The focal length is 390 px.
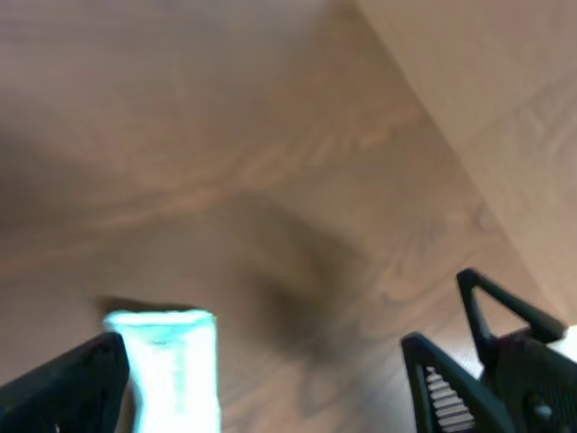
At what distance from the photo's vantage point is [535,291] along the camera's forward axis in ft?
2.37

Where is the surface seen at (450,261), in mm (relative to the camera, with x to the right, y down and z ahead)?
(253, 70, 596)

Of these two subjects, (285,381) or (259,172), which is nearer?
(285,381)

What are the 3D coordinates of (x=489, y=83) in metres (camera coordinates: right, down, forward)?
(0.349, -0.230, 0.654)

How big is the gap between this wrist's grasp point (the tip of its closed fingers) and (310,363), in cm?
30.8

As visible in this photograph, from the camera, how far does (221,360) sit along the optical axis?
334mm

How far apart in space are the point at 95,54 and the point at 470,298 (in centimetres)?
40.5

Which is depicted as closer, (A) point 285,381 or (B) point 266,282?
(A) point 285,381

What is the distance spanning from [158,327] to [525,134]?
0.65 m

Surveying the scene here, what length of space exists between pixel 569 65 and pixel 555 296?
410 millimetres

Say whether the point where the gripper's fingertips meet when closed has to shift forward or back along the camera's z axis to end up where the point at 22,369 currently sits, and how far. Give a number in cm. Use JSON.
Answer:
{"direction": "forward", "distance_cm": 16.3}

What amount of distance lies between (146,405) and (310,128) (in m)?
0.38

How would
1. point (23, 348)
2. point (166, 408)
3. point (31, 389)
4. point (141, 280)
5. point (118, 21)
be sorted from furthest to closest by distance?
point (118, 21) → point (141, 280) → point (166, 408) → point (23, 348) → point (31, 389)

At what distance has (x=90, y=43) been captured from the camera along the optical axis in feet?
1.26

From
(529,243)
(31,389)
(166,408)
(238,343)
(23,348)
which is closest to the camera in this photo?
(31,389)

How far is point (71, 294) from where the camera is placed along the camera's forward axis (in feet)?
0.95

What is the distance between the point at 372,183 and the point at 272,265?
229 mm

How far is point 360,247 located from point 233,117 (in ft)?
0.72

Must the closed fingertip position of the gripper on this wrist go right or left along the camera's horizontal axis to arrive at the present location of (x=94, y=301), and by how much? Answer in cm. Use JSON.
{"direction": "left", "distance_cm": 14.8}

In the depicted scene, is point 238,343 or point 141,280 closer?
point 141,280

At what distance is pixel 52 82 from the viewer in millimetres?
346

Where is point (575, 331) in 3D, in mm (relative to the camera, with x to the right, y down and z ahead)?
(538, 216, 698)

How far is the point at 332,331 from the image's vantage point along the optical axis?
0.41m

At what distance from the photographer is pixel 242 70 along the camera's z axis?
495 mm

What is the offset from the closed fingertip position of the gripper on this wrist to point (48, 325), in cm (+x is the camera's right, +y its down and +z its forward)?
(-16.9, 4.1, 18.1)

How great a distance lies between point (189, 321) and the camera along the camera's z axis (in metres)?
0.33

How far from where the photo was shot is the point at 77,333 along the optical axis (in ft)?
0.93
